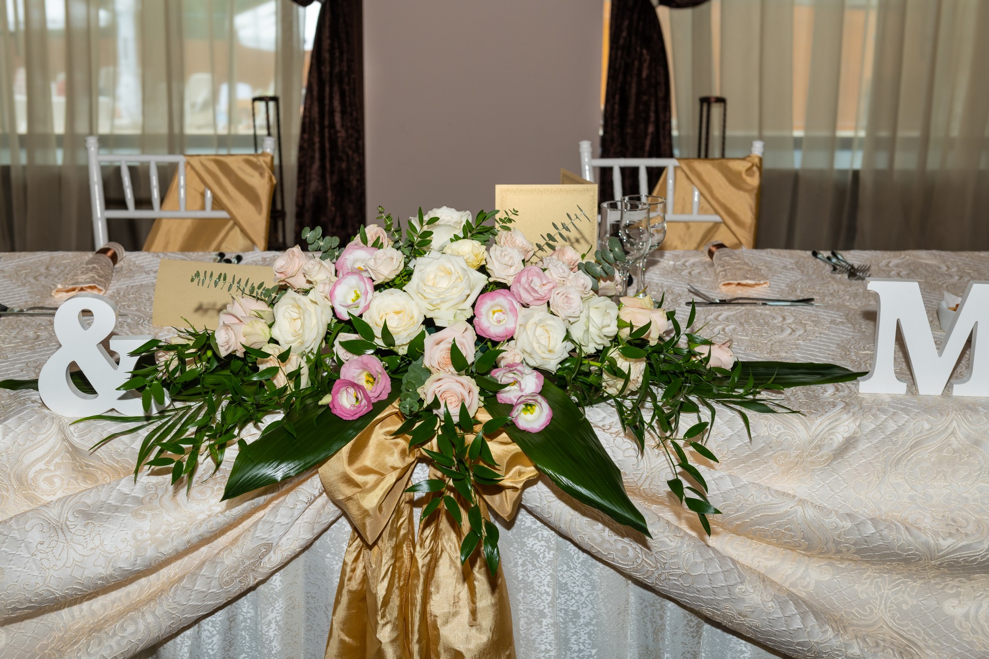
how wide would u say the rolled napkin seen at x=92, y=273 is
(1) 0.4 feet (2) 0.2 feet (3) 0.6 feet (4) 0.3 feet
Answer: 2
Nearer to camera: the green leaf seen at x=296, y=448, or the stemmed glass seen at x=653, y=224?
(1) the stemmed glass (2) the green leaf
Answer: 2
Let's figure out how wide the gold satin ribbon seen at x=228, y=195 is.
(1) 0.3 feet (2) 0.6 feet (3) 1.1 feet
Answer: 3
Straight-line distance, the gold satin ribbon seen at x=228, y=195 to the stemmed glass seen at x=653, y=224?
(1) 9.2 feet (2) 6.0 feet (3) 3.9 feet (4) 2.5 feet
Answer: 3
